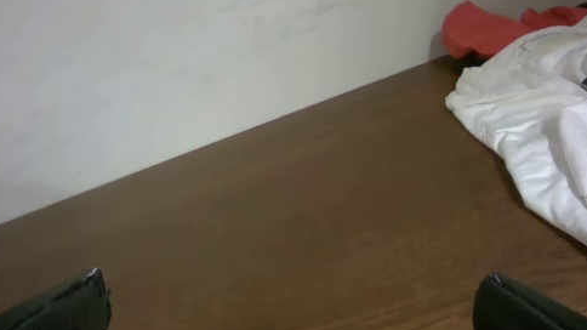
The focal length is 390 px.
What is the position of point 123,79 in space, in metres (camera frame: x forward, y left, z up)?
(0.583, 0.256, 0.129)

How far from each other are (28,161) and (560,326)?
0.73 m

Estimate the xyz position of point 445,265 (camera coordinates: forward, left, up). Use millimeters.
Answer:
(299, -114, -75)

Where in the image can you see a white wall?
[175, 50]

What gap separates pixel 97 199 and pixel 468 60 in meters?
0.61

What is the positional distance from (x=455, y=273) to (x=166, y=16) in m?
0.49

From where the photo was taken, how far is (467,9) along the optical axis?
21.79 inches

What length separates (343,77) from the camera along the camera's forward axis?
61.9 centimetres

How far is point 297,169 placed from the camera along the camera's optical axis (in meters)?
0.49

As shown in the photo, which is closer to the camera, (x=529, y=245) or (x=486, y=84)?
(x=529, y=245)

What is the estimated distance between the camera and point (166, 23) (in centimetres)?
55.2

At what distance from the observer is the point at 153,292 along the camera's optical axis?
39.0cm

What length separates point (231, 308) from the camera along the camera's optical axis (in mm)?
338

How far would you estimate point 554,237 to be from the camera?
286 mm

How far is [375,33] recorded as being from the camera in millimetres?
592

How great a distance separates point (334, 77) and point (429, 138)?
0.22 meters

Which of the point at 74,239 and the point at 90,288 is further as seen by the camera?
the point at 74,239

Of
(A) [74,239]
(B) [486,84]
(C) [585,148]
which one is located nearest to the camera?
(C) [585,148]
